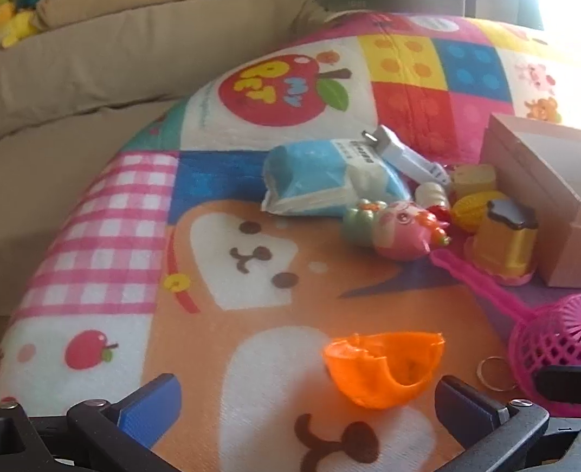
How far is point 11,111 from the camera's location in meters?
0.946

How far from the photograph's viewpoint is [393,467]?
0.473ft

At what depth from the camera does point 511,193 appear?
296 mm

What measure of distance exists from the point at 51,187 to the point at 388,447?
0.665m

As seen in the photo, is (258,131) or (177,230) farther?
(258,131)

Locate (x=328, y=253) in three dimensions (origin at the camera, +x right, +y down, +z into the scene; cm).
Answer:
(2.6, 1.2, 27.5)

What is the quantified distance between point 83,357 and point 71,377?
0.049 feet

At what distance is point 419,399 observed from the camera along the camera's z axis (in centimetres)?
17.4

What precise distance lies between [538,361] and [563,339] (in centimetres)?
1.6

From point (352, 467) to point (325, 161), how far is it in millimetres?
217

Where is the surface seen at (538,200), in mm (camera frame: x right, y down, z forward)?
(178, -30, 252)

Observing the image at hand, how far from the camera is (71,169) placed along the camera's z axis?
25.81 inches

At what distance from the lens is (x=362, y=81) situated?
0.425 meters

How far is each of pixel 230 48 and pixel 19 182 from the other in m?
0.619

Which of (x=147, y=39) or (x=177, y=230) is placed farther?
(x=147, y=39)

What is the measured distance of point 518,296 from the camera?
23.1 cm

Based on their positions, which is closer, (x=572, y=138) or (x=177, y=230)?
(x=177, y=230)

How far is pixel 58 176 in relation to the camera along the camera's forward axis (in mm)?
637

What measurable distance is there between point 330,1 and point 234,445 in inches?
42.10

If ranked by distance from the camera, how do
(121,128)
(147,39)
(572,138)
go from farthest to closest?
1. (147,39)
2. (121,128)
3. (572,138)

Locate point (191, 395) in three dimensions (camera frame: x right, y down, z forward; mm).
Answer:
(-48, 75, 179)

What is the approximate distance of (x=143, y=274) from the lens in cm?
25.6

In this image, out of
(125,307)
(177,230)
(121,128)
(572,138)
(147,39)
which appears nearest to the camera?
(125,307)
